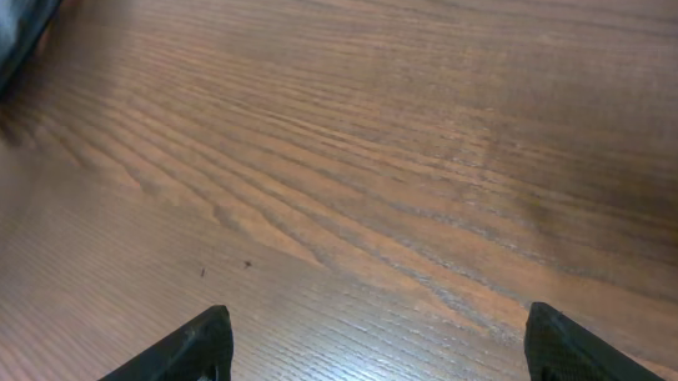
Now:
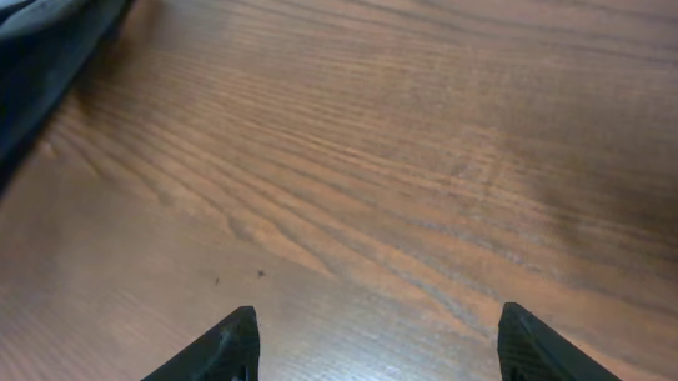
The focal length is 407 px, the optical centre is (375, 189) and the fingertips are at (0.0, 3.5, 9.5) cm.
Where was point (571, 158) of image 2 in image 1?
[570, 139]
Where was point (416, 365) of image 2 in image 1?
[409, 357]
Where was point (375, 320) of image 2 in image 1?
[366, 311]
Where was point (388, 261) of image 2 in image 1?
[380, 250]
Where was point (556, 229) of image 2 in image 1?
[554, 215]
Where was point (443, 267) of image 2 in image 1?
[437, 256]
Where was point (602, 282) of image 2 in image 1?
[604, 270]
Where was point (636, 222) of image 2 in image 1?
[639, 207]
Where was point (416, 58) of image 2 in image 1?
[408, 36]
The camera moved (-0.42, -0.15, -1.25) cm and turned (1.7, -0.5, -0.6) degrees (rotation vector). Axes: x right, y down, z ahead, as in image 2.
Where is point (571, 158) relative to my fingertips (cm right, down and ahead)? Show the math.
Match in image 1: (570, 139)
Lens distortion: small
Corrected for the turn = (570, 139) rotated by (-1.7, 0.5, 0.6) degrees = (574, 153)
Disparity in y = 153 − 158 = -5 px, too small to triangulate
Estimated depth ≈ 24.9 cm
Right of the camera = (x − centre x) × depth ÷ focal length = (571 − 375) × 24.9 ÷ 407 = 12.0 cm
Down from the camera = (y − centre y) × depth ÷ focal length = (158 − 189) × 24.9 ÷ 407 = -1.9 cm
From the fingertips = (right, down, depth) − fingertips = (12.0, -1.9, 24.9) − (0.0, 3.5, 9.5) = (12.0, -5.4, 15.4) cm
Between the fingers? no
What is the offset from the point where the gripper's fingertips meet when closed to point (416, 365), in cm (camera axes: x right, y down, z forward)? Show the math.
Match in image 1: (409, 357)
Lens distortion: small
Corrected for the turn = (409, 357) rotated by (-1.7, 0.5, 0.6) degrees = (411, 372)
Disparity in y = 372 − 365 = 7 px, too small to triangulate
Estimated depth ≈ 24.0 cm
Right of the camera = (x − centre x) × depth ÷ focal length = (416 − 375) × 24.0 ÷ 407 = 2.4 cm
Down from the camera = (y − centre y) × depth ÷ focal length = (365 − 189) × 24.0 ÷ 407 = 10.4 cm
From the fingertips = (right, down, depth) − fingertips = (2.4, 10.4, 24.0) − (0.0, 3.5, 9.5) = (2.4, 6.9, 14.5) cm
Between the fingers? no
